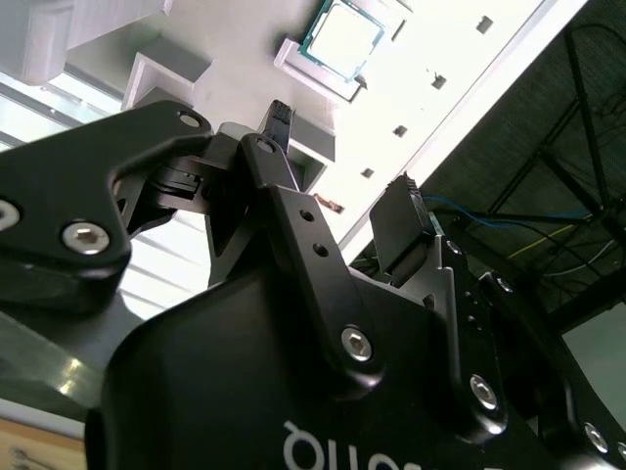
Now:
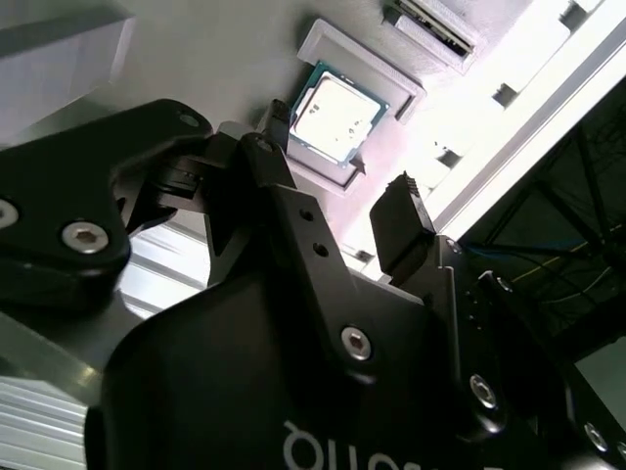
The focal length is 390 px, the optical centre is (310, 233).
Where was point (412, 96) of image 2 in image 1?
[405, 20]
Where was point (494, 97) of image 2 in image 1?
[476, 28]
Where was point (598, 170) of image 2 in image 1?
[602, 143]
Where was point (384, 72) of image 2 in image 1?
[383, 1]
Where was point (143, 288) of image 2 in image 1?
hidden
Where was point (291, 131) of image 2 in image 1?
[308, 51]
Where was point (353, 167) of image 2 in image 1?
[357, 84]
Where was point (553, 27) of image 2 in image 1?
out of view
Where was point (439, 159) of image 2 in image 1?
[432, 84]
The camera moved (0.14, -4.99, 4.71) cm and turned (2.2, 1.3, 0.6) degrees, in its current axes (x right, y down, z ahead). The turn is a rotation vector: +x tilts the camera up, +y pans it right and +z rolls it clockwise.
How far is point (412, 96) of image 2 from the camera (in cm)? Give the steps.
In image 1: (405, 20)
Lens distortion: small
With the camera's turn undone = (405, 20) rotated by (-2.2, -1.3, -0.6) degrees = (392, 39)
Shift in y = 39 - 96 = -57 px
Pixels from centre = 39 - 233 = -194 px
Depth = (focal length · move down - pixels from centre · move ahead) / shift = (390 · (-4.99) - (-194) · 4.71) / (-57) = (-1946.1 - (-913.74)) / (-57) = -1032.36 / (-57) = 18.1 cm
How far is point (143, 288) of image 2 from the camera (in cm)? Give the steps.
In image 1: hidden, so can't triangulate
Depth ≈ 26.9 cm
